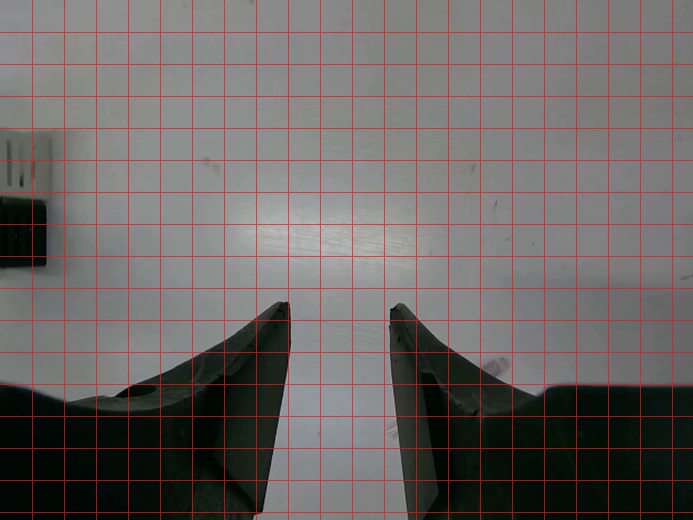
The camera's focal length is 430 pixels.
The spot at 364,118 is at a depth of 39.0 centimetres.
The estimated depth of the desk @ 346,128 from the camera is 39.7 centimetres.
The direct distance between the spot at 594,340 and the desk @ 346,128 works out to 27.6 centimetres.
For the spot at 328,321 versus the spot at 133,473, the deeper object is the spot at 328,321.
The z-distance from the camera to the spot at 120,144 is 48.9 centimetres.
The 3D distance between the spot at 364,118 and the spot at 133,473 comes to 37.3 centimetres.
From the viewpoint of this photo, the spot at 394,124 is 38.1 centimetres away.
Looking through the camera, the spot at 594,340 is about 33.3 centimetres away.
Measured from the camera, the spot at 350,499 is 40.9 centimetres away.
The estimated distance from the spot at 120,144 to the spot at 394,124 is 31.7 centimetres.
